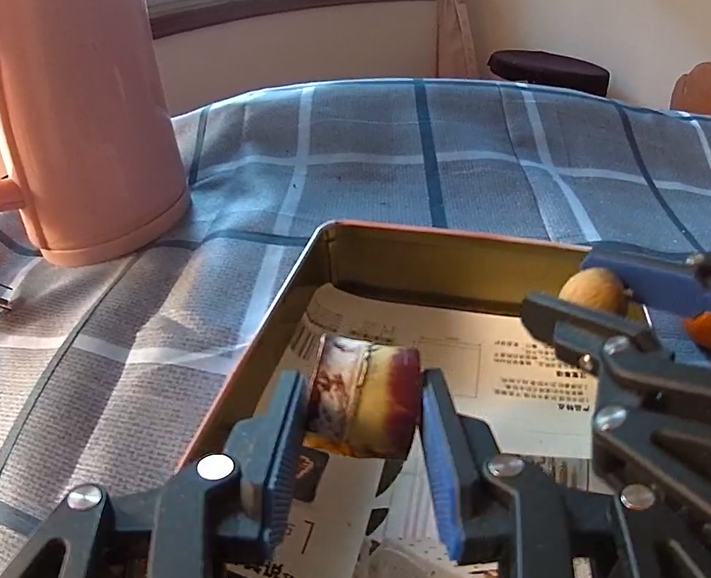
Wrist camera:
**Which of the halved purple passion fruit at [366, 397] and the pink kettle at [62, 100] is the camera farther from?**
The pink kettle lies farther out.

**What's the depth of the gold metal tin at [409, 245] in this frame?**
It's roughly 208 millimetres from the lens.

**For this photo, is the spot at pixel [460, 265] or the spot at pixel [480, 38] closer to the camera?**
That would be the spot at pixel [460, 265].

